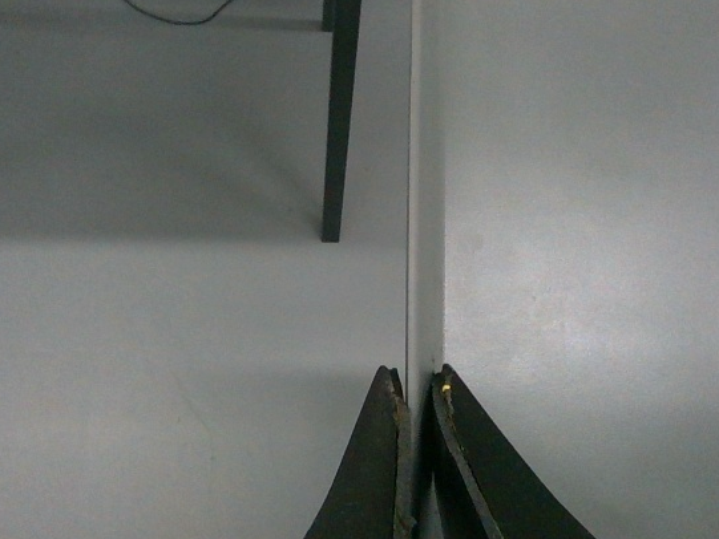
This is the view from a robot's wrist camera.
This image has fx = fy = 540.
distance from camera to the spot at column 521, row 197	118 mm.
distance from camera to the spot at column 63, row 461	866 mm.
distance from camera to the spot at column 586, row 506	102 mm.
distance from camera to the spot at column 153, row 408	900 mm.
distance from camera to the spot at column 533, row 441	104 mm.
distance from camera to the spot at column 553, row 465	103 mm.
